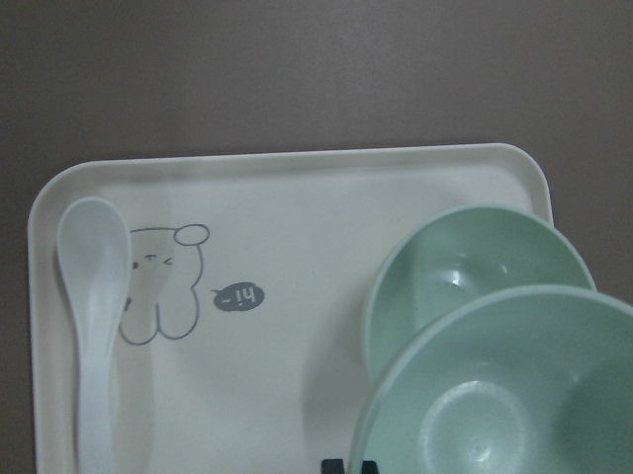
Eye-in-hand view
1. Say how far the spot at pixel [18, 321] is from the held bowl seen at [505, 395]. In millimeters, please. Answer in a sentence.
The spot at pixel [18, 321] and the held bowl seen at [505, 395] are 243 mm apart.
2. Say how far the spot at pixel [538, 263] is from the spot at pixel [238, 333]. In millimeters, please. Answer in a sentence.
The spot at pixel [538, 263] and the spot at pixel [238, 333] are 176 mm apart.
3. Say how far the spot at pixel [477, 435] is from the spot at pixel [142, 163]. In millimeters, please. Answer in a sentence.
The spot at pixel [477, 435] and the spot at pixel [142, 163] are 216 mm apart.
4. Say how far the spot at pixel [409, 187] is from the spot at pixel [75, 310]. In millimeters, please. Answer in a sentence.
The spot at pixel [409, 187] and the spot at pixel [75, 310] are 205 mm apart.
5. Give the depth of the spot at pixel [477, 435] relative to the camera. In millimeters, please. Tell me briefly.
The depth of the spot at pixel [477, 435] is 198 mm.
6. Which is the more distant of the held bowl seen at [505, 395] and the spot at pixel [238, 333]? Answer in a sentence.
Of the held bowl seen at [505, 395] and the spot at pixel [238, 333], the one with the larger depth is the spot at pixel [238, 333].
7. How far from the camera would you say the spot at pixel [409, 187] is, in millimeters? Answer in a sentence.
The spot at pixel [409, 187] lies at roughly 295 mm from the camera.
